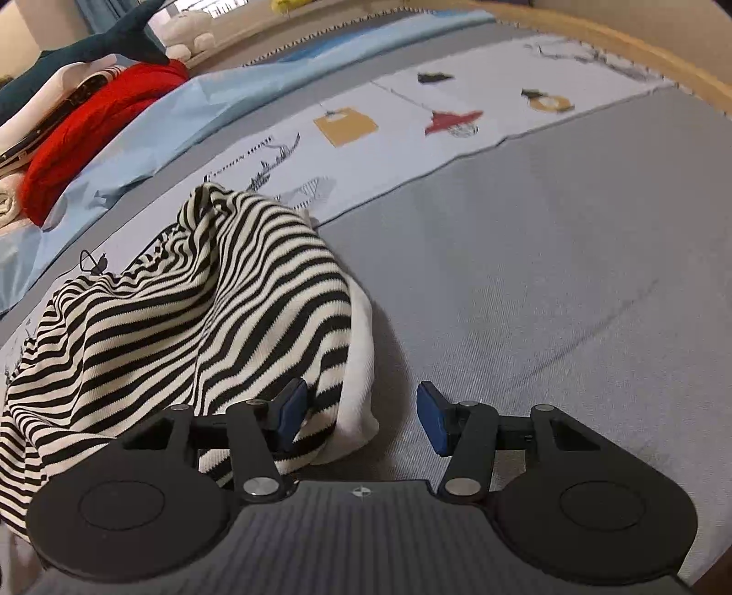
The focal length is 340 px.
I need to know: is the pale printed cloth panel seen at (412, 124) over 0.61 m from the camera?
Nope.
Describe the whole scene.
A crumpled striped cloth lies on a grey surface, partly over a white strip of fabric printed with pictures and edged in light blue. More soft items, including something red and something dark, are piled at the upper left. Two black gripper parts reach in from the bottom of the view.
please estimate depth for the point seen at (151, 133)
Reply in plain English.
About 0.589 m from the camera.
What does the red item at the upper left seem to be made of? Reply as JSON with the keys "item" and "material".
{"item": "red item at the upper left", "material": "fabric"}
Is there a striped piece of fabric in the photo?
Yes, a black and white striped piece of fabric lies in a crumpled heap on the left.
which of the spot at pixel (575, 265) and the spot at pixel (635, 437) does the camera see from farther away
Reply in plain English.
It would be the spot at pixel (575, 265).
Estimate depth: the red garment seen at (92, 133). Reply in plain English.
I'd say 0.543 m.
